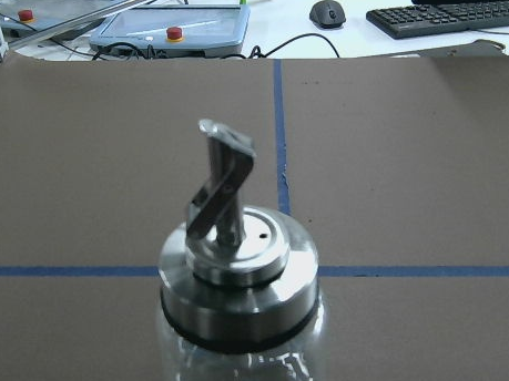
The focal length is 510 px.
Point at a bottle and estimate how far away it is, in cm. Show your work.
Position in the image: (240, 320)
Opposite edges: (162, 283), (317, 283)
Size in the image = 317 - 162 = 155 px
Physical size ≈ 4.8 cm
Distance from the camera = focal length × physical size / size in the image = 510 × 4.8 / 155 = 15.8 cm
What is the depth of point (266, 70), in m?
0.68
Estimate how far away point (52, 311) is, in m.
0.36
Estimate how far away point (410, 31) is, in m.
1.03
